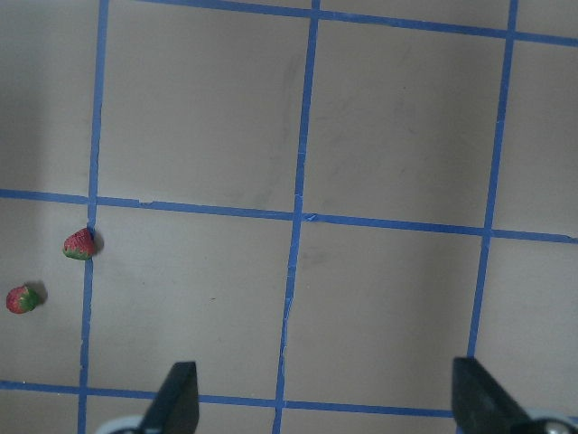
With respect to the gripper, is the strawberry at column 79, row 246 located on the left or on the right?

left

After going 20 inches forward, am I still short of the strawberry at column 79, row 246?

nope

